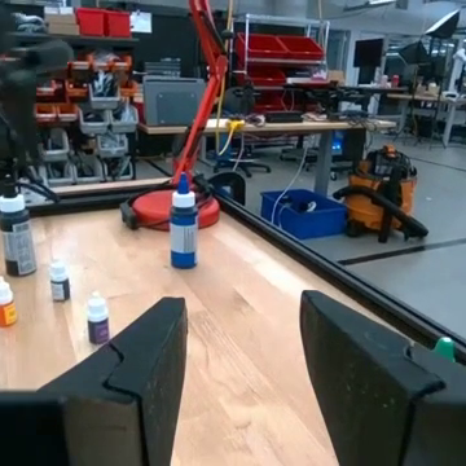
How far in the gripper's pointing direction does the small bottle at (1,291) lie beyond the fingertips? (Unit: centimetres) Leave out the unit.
25.9
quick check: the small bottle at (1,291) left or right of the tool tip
left
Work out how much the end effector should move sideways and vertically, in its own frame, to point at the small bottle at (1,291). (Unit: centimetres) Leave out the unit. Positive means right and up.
-20.5, -13.7
